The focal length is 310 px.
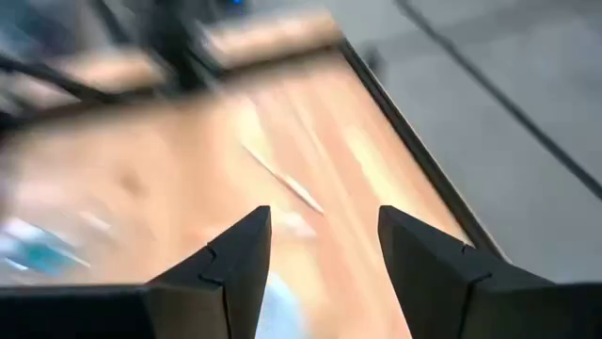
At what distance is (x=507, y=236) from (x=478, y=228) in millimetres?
1120

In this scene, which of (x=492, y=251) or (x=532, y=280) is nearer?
(x=532, y=280)

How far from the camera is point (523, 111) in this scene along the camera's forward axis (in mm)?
1757

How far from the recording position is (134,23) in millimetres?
532

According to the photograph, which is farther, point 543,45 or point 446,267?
point 543,45

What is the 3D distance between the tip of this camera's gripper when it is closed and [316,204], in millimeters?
402

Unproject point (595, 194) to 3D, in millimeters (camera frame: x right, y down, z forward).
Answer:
(1429, 133, 1464)

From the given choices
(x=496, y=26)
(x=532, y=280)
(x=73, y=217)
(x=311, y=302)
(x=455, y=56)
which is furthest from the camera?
(x=496, y=26)

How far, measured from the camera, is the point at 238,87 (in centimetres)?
66.3

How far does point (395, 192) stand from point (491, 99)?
1682mm

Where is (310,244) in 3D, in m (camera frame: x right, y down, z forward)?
(0.017, 0.119, 0.472)

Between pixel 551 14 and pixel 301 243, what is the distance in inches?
113.64

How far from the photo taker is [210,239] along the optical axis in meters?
0.478

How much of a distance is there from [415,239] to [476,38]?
2.556 meters

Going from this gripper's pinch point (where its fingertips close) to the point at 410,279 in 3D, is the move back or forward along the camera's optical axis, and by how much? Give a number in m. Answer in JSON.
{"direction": "back", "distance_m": 0.026}

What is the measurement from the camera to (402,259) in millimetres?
88

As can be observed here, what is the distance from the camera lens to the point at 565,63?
1978 mm

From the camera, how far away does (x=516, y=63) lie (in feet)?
6.502

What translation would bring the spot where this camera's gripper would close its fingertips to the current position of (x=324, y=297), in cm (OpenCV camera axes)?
(2.5, 16.5, 32.1)

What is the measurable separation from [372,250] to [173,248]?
307 mm

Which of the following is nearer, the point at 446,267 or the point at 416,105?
the point at 446,267

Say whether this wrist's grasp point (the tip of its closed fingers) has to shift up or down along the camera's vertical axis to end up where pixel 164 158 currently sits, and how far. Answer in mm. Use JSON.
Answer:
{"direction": "up", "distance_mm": 34}

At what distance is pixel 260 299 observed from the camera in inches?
3.53

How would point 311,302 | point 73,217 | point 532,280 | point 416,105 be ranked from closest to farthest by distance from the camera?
point 532,280 < point 311,302 < point 73,217 < point 416,105

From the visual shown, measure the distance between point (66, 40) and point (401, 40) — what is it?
2286mm

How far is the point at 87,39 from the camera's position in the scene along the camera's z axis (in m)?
2.065

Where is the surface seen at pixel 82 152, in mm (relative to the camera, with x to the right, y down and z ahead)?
(-412, -28, 574)
